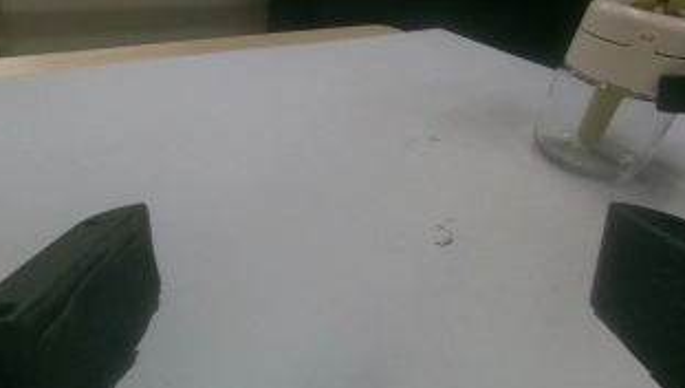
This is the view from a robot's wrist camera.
depth check: the spot at pixel (344, 3) vs the jar at (620, 82), which is farther the spot at pixel (344, 3)
The spot at pixel (439, 170) and the spot at pixel (437, 31): which is further from the camera? the spot at pixel (437, 31)
How far into the scene is the spot at pixel (593, 9), counting from the camera? No need to be exact. Say it as you would aloud. three hundred twenty-five millimetres
Checking: how far is the spot at pixel (333, 113) from my camera right now? No need to be exact. Say it as you would aloud. three hundred eighty-one millimetres
The spot at pixel (327, 98) vs the spot at pixel (93, 210), which is nearer the lens? the spot at pixel (93, 210)
